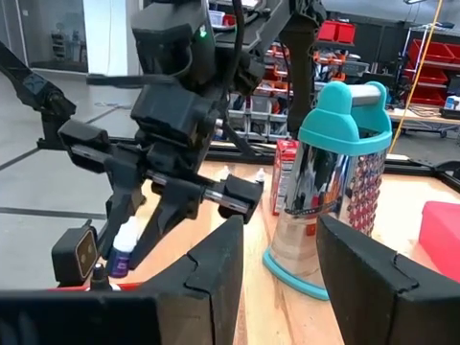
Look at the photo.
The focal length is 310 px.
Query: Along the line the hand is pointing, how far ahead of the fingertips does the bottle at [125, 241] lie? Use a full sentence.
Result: The bottle at [125, 241] lies ahead of the gripper tips, along the gripper axis, by 11.2 centimeters.
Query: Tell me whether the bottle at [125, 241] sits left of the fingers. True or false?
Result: true
